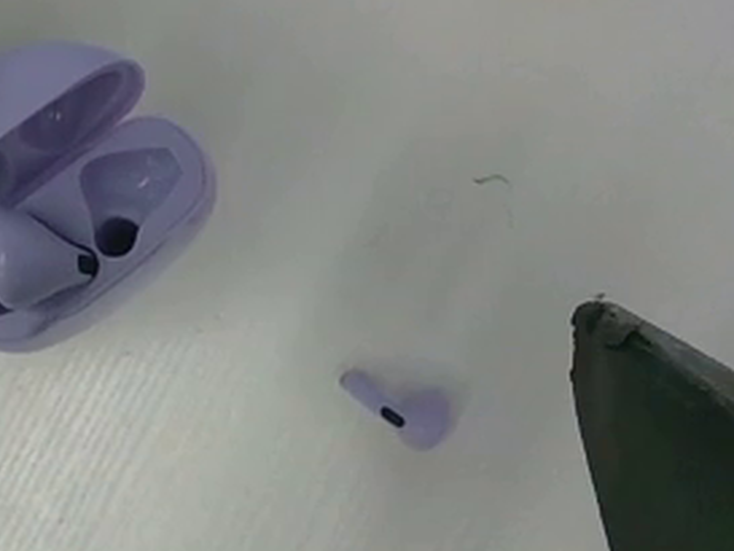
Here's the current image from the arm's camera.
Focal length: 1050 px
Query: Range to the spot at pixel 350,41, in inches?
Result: approx. 12.6 in
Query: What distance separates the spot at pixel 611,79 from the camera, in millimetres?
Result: approx. 317 mm
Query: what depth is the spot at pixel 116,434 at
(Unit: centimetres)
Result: approx. 30.9 cm
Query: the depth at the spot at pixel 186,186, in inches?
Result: approx. 6.7 in
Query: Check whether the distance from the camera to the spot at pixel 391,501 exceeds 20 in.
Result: nope
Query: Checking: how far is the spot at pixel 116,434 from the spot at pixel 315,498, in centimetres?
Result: approx. 6.2 cm
